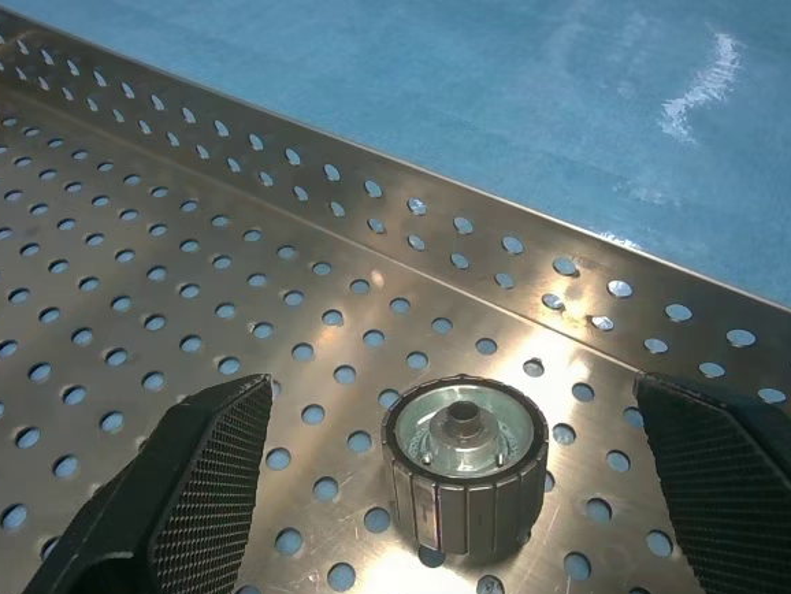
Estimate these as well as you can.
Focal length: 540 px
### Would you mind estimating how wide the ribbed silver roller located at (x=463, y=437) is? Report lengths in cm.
3.7

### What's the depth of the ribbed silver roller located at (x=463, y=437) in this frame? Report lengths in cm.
12.7

